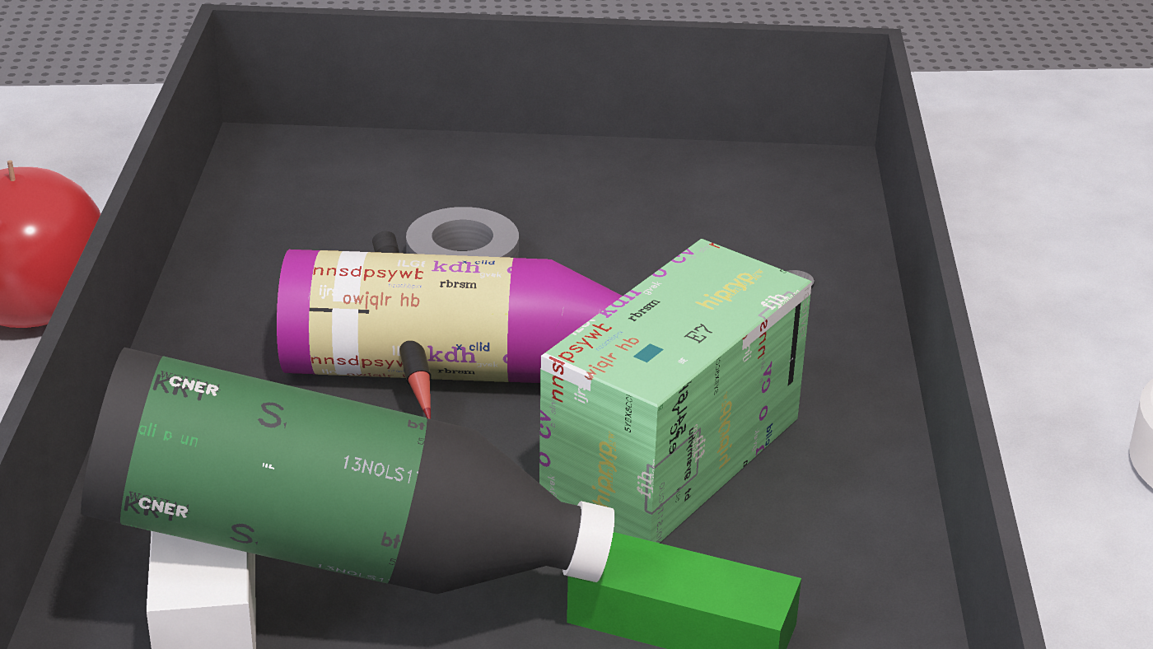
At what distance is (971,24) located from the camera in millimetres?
2967

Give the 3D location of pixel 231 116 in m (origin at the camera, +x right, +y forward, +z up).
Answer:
(-0.203, 1.146, 0.123)

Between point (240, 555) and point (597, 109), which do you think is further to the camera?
point (597, 109)

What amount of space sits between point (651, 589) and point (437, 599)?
92 millimetres

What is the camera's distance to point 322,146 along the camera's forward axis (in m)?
1.127

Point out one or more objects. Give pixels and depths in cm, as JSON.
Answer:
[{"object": "bottle", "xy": [429, 310], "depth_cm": 89.6}]

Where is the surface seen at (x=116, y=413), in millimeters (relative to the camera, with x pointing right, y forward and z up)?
(-170, 718, -33)

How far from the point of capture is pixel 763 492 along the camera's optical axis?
866 millimetres

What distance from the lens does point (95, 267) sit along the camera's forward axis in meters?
0.881

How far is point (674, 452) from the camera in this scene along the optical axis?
0.816m

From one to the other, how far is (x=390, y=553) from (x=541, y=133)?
1.501ft

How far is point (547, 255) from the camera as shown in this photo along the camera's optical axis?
1031 mm

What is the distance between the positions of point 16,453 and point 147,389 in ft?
0.279

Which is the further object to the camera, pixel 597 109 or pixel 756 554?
pixel 597 109

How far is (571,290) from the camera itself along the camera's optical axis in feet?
2.969

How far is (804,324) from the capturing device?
880mm

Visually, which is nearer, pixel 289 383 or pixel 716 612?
pixel 716 612

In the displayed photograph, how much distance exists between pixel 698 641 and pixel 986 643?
0.367 ft
